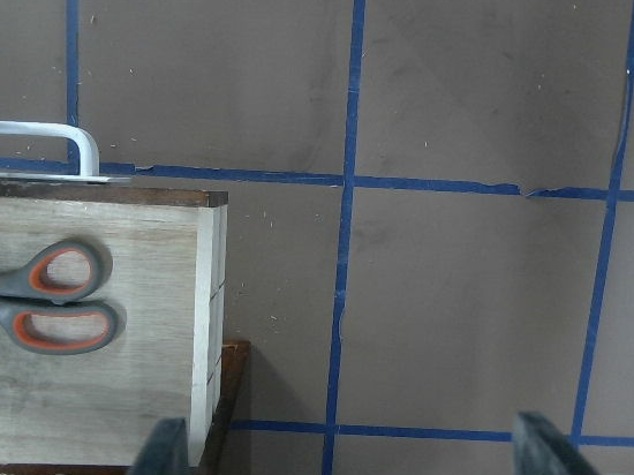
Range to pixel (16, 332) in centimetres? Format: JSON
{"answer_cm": 35.4}
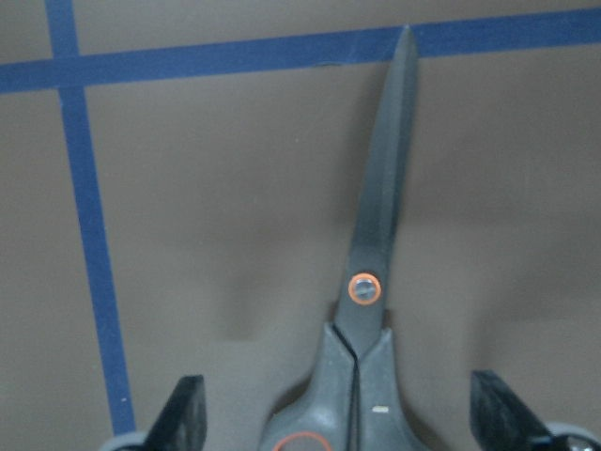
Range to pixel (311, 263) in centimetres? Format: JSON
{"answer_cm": 15.1}
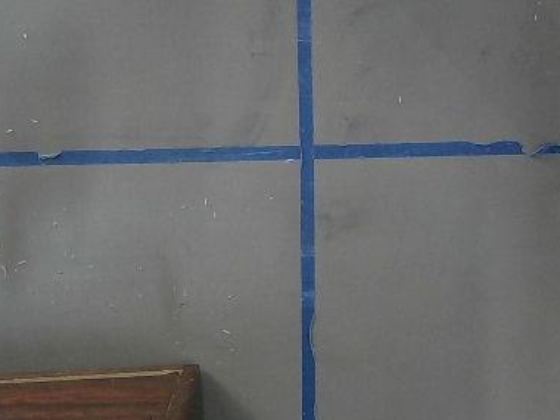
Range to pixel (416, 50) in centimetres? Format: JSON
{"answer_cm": 47.5}
